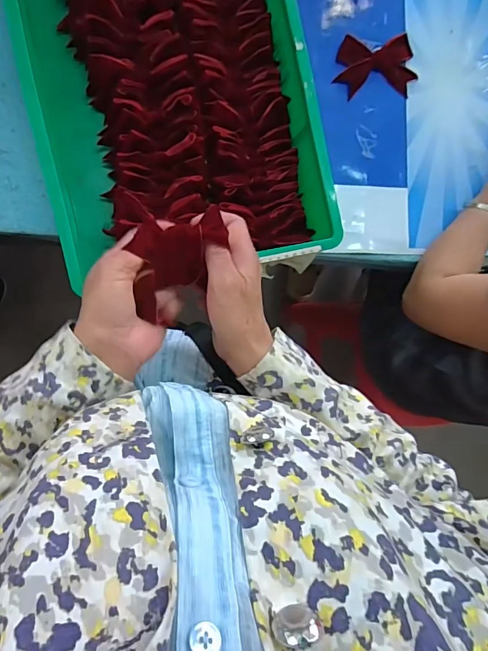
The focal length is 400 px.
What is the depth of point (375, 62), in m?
0.635
